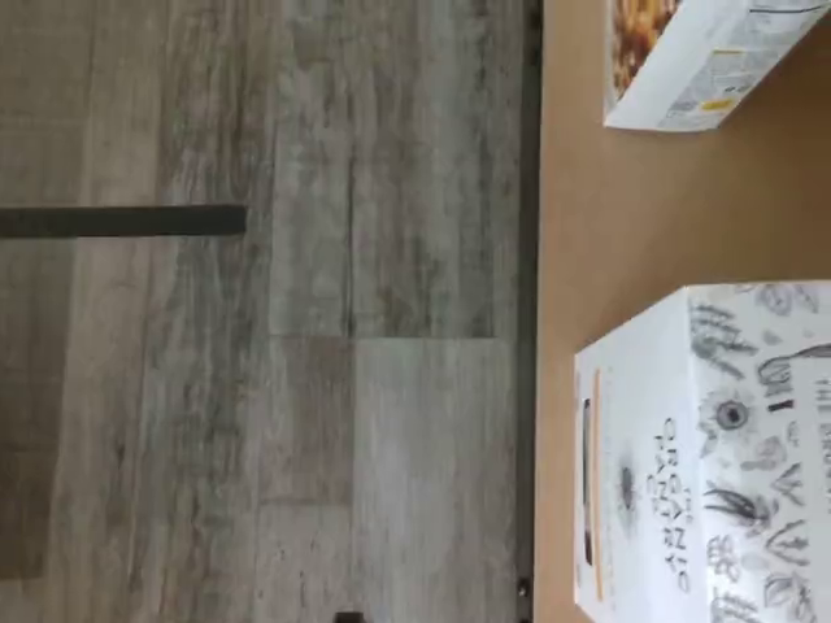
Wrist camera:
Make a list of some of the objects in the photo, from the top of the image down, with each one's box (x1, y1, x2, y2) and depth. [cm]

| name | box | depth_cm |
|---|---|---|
| white food box | [604, 0, 831, 131] | 33.4 |
| white food box | [574, 282, 831, 623] | 20.7 |

